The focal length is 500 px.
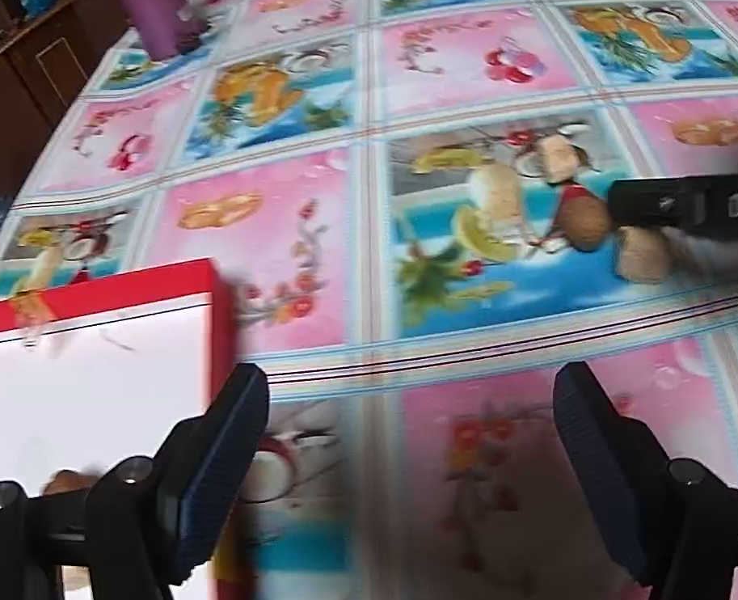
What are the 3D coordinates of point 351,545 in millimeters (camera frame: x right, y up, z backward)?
(-8, -87, -160)

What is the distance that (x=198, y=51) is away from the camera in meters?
0.416

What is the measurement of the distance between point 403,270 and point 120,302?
141 millimetres

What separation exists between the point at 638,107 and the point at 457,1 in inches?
7.77

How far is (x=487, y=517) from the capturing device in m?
0.155

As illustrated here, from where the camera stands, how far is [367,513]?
16.6cm

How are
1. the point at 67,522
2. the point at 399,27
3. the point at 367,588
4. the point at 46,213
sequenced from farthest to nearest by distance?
1. the point at 399,27
2. the point at 46,213
3. the point at 367,588
4. the point at 67,522

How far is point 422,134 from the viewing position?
0.873 feet

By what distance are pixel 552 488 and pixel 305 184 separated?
195mm

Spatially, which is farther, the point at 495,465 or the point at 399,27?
the point at 399,27

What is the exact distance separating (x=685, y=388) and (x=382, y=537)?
0.123 m

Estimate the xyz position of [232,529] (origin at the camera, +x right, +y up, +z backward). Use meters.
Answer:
(-0.051, -0.086, -0.167)

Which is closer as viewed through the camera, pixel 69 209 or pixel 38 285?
pixel 38 285

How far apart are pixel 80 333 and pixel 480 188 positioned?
22.3 centimetres

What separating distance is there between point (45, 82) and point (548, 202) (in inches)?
57.10

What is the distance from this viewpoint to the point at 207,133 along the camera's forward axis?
322 mm

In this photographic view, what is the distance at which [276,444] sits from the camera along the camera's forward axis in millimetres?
188

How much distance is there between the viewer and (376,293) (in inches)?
8.56

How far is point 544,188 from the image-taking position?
22.7cm

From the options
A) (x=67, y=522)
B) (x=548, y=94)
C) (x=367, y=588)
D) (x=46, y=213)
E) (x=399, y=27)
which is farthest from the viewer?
(x=399, y=27)

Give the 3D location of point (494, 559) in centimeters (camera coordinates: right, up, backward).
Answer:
(4.0, -8.8, -14.6)

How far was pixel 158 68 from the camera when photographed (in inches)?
16.51

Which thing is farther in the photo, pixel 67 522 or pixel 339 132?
pixel 339 132
